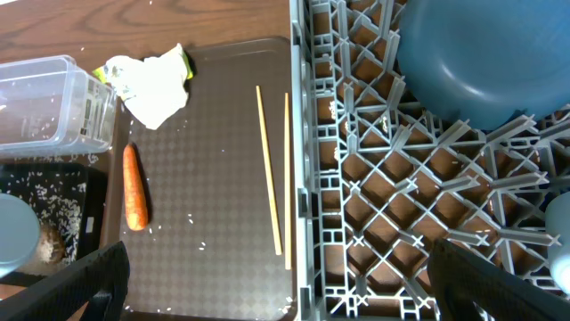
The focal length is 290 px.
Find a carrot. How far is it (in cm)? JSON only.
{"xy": [135, 201], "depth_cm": 42.1}
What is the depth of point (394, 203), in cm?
35.3
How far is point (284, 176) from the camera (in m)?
0.393
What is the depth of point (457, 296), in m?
0.080
